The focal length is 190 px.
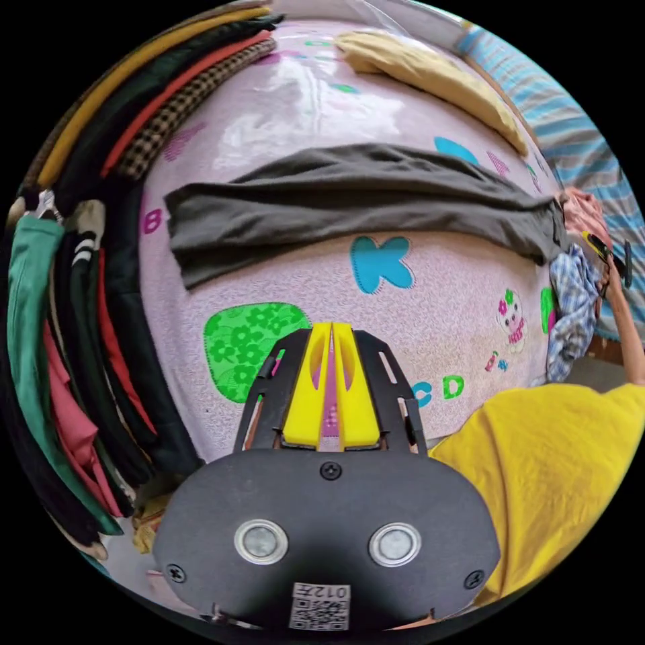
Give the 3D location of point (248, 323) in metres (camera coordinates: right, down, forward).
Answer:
(-0.095, -0.006, 0.227)

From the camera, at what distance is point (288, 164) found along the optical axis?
0.194 m

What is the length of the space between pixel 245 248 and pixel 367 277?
0.529ft

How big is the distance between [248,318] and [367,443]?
206 mm

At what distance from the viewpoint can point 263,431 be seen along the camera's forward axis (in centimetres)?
6.2

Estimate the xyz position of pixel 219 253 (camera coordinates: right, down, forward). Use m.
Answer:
(-0.134, -0.095, 0.209)

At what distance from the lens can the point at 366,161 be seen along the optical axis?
0.204 meters

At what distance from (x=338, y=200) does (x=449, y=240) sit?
18.4 cm

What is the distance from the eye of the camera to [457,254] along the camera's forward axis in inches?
9.68

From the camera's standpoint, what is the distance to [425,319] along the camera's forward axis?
24.9 centimetres

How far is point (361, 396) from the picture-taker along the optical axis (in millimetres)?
76

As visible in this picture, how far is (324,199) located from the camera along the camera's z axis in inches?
8.30

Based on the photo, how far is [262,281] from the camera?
0.734 ft

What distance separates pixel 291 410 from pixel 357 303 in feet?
0.620

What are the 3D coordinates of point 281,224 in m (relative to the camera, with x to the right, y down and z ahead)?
(-0.052, -0.127, 0.208)

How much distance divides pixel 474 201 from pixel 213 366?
49.4cm

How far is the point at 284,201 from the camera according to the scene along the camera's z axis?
0.207m

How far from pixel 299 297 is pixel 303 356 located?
0.483 ft
